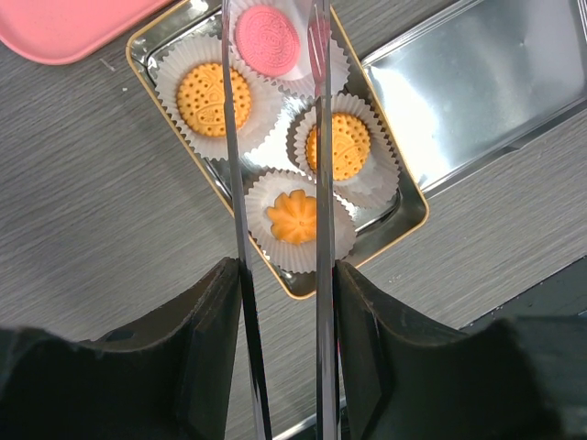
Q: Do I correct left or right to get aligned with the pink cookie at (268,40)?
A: left
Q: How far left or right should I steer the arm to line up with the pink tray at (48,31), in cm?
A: 15.0 centimetres to the left
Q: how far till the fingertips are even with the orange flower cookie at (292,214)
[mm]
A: 93 millimetres
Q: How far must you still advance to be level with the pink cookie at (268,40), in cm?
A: 15.5 centimetres
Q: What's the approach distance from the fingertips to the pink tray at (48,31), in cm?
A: 15.5 centimetres
